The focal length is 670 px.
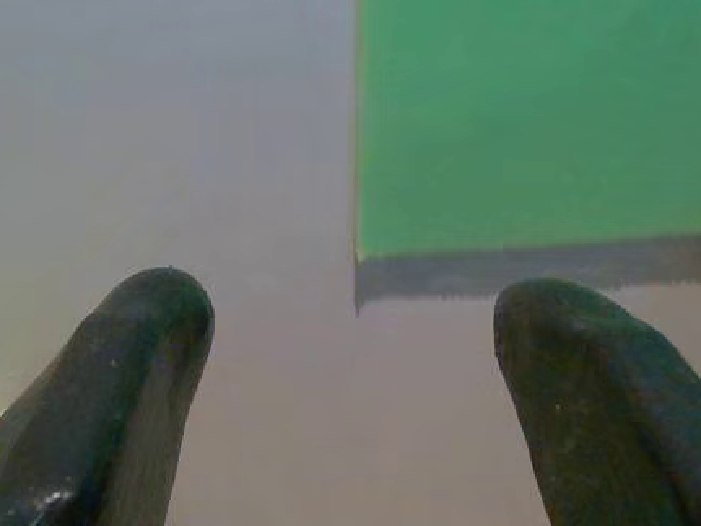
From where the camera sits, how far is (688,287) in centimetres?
48.1

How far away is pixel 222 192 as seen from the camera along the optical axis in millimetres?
370

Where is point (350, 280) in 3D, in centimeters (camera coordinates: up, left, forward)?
(-1.1, 0.1, 42.9)

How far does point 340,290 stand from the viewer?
0.434 m

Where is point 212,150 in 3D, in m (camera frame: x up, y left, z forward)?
(0.061, 0.075, 0.351)

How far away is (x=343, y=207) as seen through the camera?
1.278ft

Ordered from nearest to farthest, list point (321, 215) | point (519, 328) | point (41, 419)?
point (41, 419) → point (519, 328) → point (321, 215)

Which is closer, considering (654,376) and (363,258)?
(654,376)

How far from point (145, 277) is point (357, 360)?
397mm

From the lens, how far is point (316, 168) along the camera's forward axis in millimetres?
369

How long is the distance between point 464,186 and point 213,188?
144mm

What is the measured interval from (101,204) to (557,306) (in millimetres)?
323

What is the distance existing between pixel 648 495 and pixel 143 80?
1.002 ft

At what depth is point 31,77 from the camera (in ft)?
1.014

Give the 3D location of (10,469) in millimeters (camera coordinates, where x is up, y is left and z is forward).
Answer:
(-19, 30, 58)

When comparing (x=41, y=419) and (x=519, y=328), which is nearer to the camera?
(x=41, y=419)

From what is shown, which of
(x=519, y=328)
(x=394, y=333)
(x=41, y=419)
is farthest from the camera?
(x=394, y=333)

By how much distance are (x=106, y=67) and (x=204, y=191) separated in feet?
0.283

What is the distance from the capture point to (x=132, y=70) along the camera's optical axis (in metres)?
0.314

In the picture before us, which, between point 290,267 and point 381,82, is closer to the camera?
point 381,82

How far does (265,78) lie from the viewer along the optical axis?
0.328 meters

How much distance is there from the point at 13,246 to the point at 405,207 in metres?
0.230

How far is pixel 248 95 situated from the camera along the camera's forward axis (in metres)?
0.332
